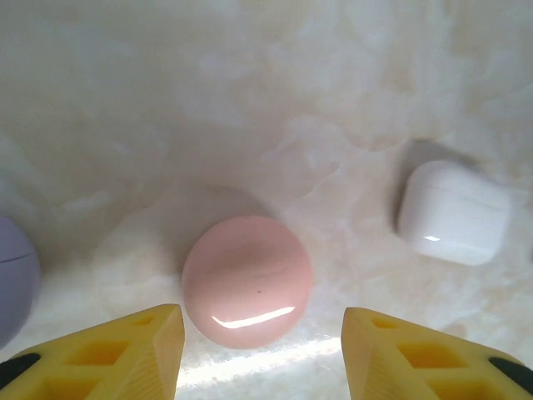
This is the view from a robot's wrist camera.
<question>need width of the closed pink case at 246,279
(Unit: centimetres) Return JSON.</question>
<answer>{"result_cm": 4.9}</answer>
